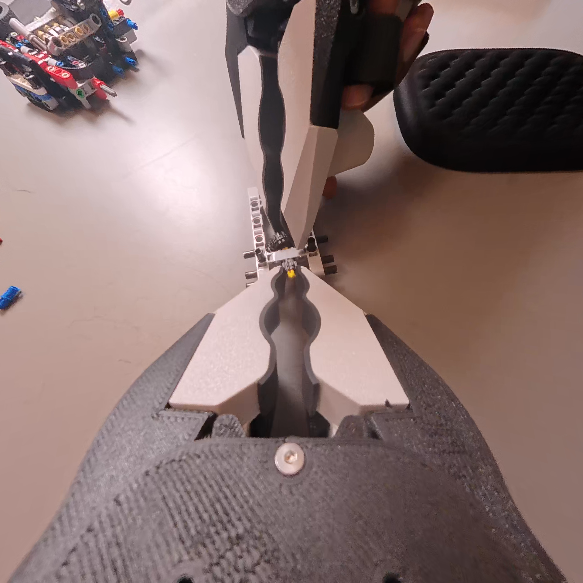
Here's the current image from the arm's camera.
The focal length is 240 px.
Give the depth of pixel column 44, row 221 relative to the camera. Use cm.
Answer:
Somewhere near 18.2 cm.
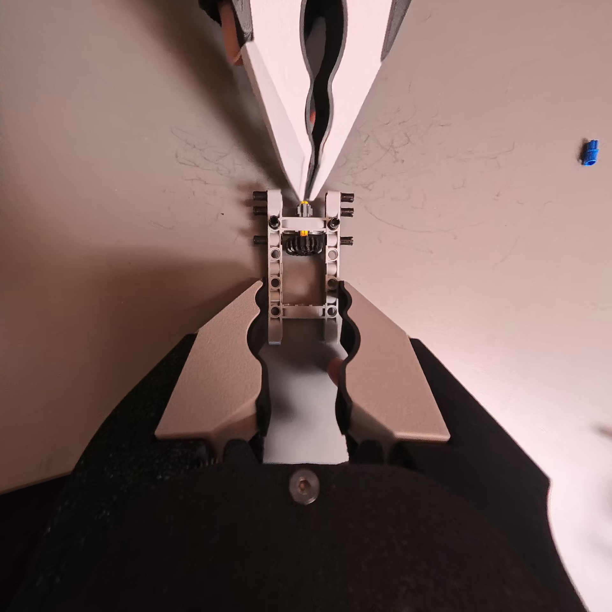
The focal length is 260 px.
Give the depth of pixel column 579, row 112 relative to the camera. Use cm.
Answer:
Somewhere near 16.5 cm.
